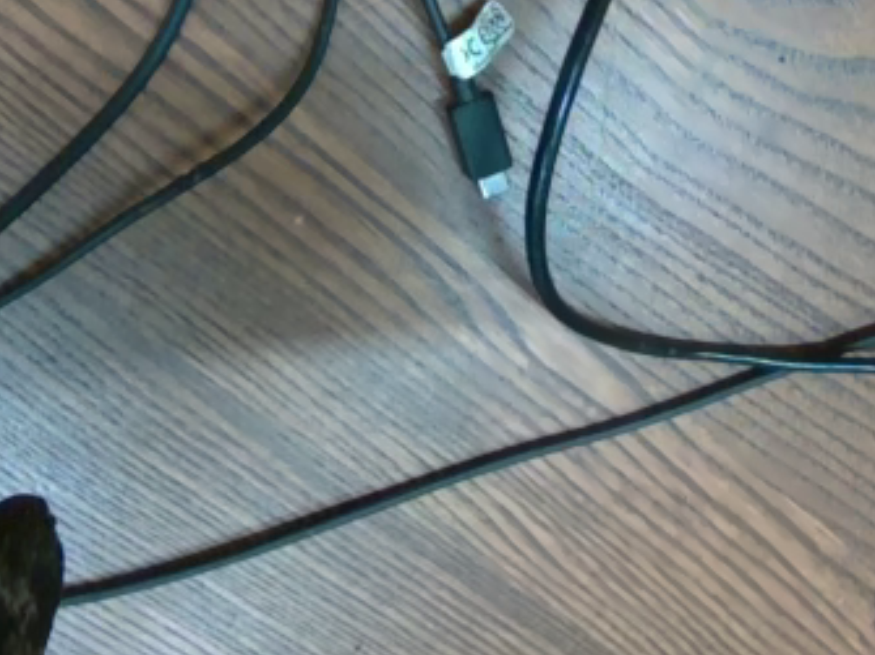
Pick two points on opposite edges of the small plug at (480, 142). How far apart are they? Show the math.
Actual span ≈ 2.7 cm
Opposite edges: (469, 97), (495, 198)
Span in pixels = √((495 - 469)² + (198 - 97)²) = 104 px
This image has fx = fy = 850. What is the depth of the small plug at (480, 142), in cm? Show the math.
Depth = focal length · actual span / span in pixels = 850 · 2.7 / 104 = 22.1 cm
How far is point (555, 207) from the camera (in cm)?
23.0
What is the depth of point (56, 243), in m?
0.209
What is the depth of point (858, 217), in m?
0.248
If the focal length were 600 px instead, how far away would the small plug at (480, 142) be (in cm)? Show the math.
Depth = focal length · actual span / span in pixels = 600 · 2.7 / 104 = 15.6 cm
